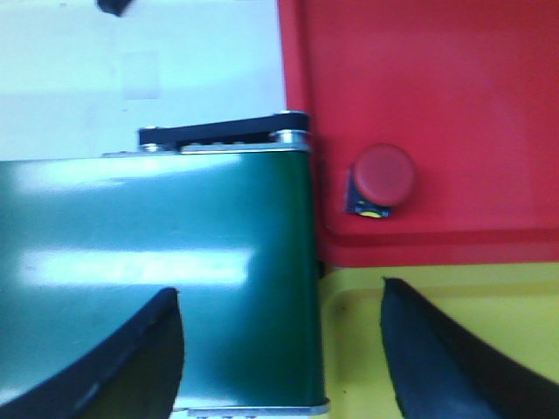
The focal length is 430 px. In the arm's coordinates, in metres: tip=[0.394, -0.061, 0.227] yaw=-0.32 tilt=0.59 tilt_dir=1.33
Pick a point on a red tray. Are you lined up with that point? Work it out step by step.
Red tray: at (451, 82)
Where the gripper would land: (298, 307)
Offset right in the image ≈ 0.130 m
Offset up in the image ≈ 0.173 m
Image right, in the arm's axes = (cos(yaw), sin(yaw)) = (cos(-0.32), sin(-0.32)) = (0.949, -0.315)
Image up, in the arm's axes = (-sin(yaw), cos(yaw)) = (0.315, 0.949)
Move = offset right × image right + offset up × image up = 0.130 × (0.949, -0.315) + 0.173 × (0.315, 0.949) = (0.178, 0.123) m
Goal = tip + move = (0.394, -0.061) + (0.178, 0.123) = (0.572, 0.062) m
Length of the move = √(0.178² + 0.123²) = 0.216 m
Lined up (within 0.02 m)? 0.216 ≥ 0.02, so no
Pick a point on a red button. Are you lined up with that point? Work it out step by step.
Red button: at (383, 169)
Where the gripper would land: (298, 307)
Offset right in the image ≈ 0.055 m
Offset up in the image ≈ 0.081 m
Image right, in the arm's axes = (cos(yaw), sin(yaw)) = (cos(-0.32), sin(-0.32)) = (0.949, -0.315)
Image up, in the arm's axes = (-sin(yaw), cos(yaw)) = (0.315, 0.949)
Move = offset right × image right + offset up × image up = 0.055 × (0.949, -0.315) + 0.081 × (0.315, 0.949) = (0.078, 0.060) m
Goal = tip + move = (0.394, -0.061) + (0.078, 0.060) = (0.472, -0.001) m
Length of the move = √(0.078² + 0.060²) = 0.098 m
Lined up (within 0.02 m)? 0.098 ≥ 0.02, so no
